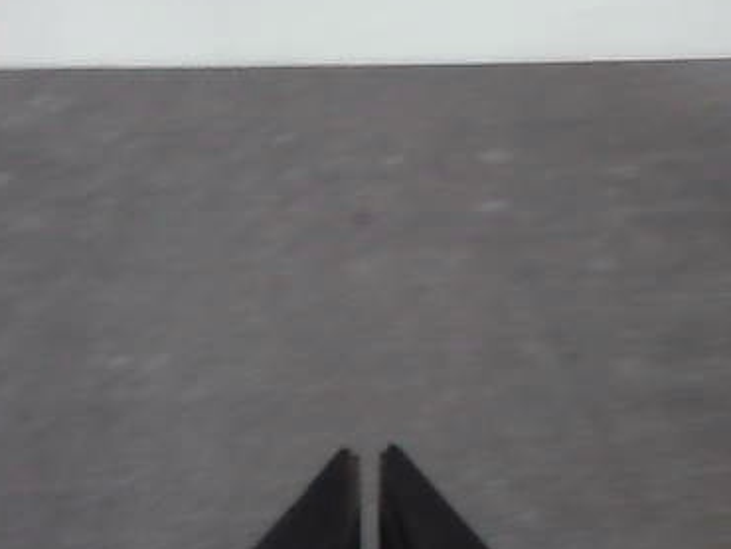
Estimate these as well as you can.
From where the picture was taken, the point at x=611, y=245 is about 0.471m away.
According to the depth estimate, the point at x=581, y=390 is 0.365m from the camera.
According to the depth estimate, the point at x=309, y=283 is 0.434m from the camera.
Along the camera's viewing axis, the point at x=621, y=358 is 0.383m out.
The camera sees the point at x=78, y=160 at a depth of 0.556m.
